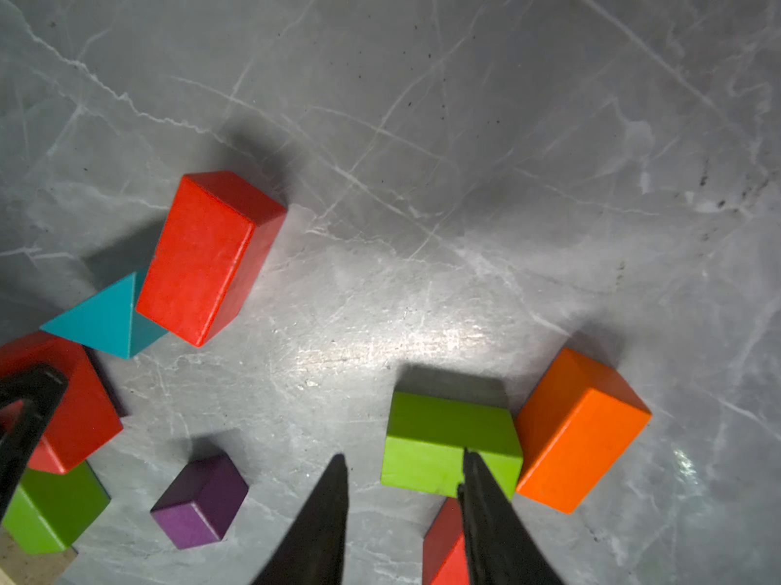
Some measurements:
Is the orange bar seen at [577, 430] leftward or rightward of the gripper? right
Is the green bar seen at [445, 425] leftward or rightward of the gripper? right
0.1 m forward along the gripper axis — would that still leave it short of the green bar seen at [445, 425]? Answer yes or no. no
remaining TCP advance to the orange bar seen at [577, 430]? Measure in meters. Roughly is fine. The orange bar seen at [577, 430] is 0.04 m ahead.
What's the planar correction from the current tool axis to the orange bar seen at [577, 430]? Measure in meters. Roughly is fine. In the tool frame, pointing the fingers straight at the orange bar seen at [577, 430] calls for a shift of 0.08 m to the right and 0.02 m down.
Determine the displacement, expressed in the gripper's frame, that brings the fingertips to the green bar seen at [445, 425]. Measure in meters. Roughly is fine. The TCP reaches the green bar seen at [445, 425] after a tool-frame translation of 0.03 m to the right, 0.04 m down and 0.05 m forward.
